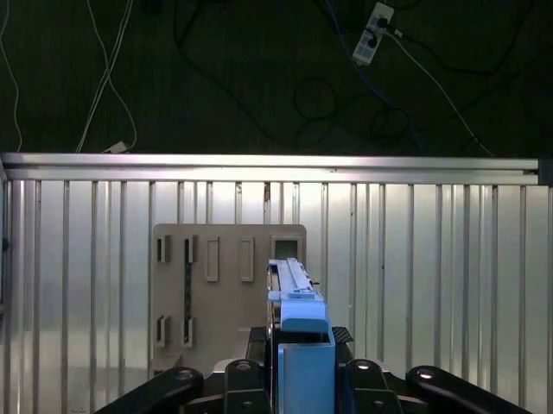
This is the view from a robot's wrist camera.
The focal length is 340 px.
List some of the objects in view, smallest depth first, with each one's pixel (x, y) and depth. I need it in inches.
- beige plastic panel: [229, 292], 18.3 in
- white power strip: [363, 54], 51.5 in
- black cable: [305, 125], 51.6 in
- white cable: [109, 67], 51.7 in
- white cable: [103, 81], 51.7 in
- black cable: [378, 122], 51.7 in
- black cable: [446, 66], 51.8 in

